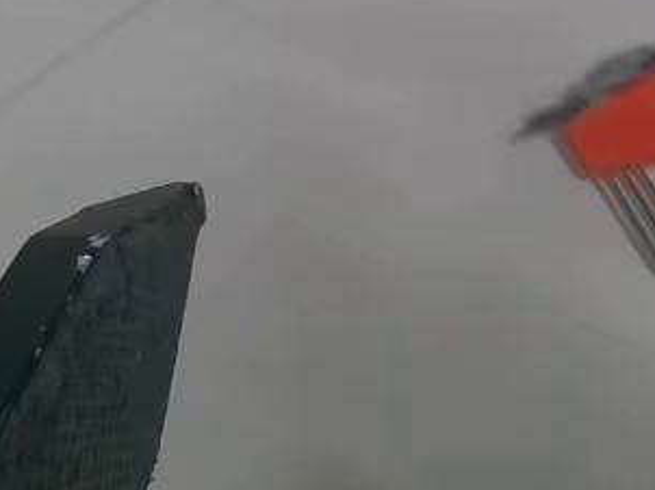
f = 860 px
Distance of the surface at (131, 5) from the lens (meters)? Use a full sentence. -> From where the picture was taken, the surface at (131, 5) is about 0.243 meters away.
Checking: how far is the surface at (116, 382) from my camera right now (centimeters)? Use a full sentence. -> The surface at (116, 382) is at a depth of 7.8 centimeters.
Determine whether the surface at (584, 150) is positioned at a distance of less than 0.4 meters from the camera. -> yes
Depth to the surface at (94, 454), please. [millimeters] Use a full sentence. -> The depth of the surface at (94, 454) is 74 millimeters.
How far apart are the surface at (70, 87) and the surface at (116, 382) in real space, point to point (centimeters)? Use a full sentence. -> The distance of the surface at (70, 87) from the surface at (116, 382) is about 16.6 centimeters.
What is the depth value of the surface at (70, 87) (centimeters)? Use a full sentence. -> In this image, the depth of the surface at (70, 87) is roughly 22.8 centimeters.
